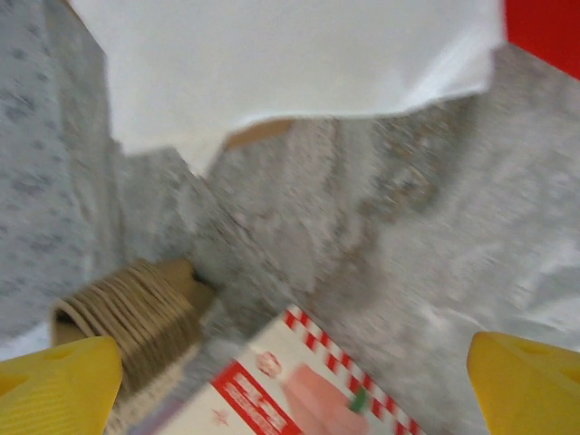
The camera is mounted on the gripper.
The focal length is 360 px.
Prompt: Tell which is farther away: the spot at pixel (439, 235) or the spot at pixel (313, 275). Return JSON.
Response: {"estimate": "spot at pixel (313, 275)"}

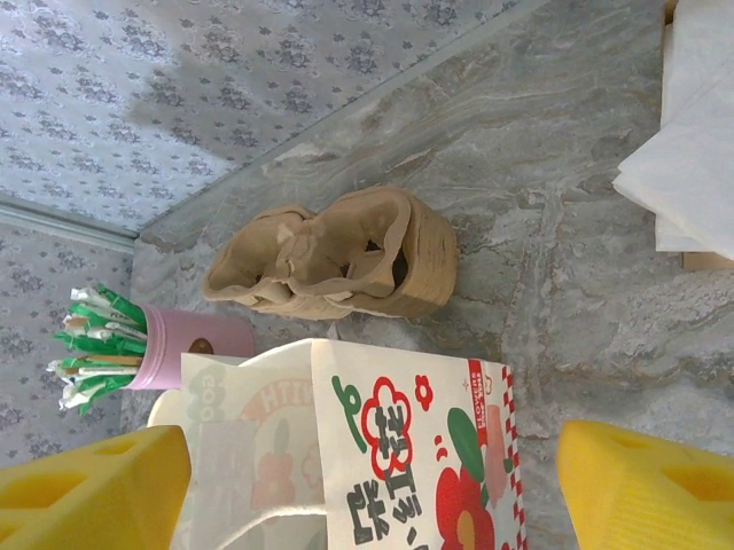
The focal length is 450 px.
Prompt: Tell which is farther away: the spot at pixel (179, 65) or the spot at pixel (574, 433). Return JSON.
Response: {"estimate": "spot at pixel (179, 65)"}

